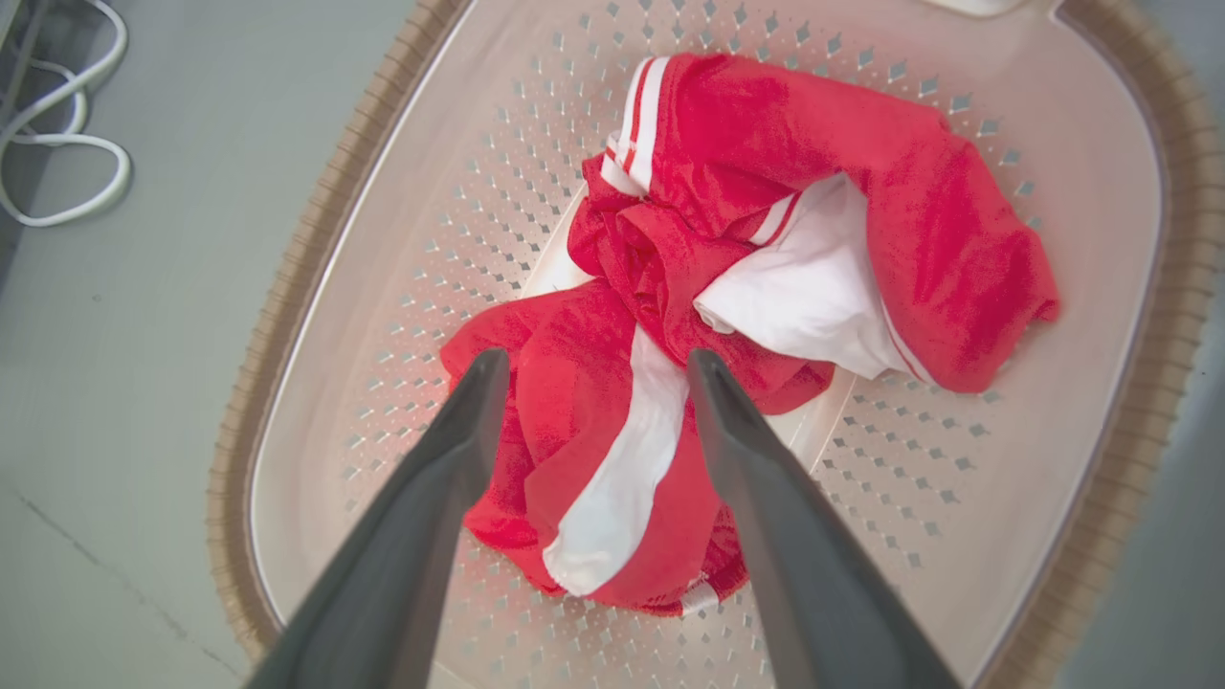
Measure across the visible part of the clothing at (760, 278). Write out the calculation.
Physical span ≈ 26.0 cm
Edge pixels: (491, 548), (930, 108)
Span in the image = sqrt((930 - 491)^2 + (548 - 108)^2) = 622 px
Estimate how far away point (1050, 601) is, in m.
0.103
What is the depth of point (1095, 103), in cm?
12.2
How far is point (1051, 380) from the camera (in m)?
0.127
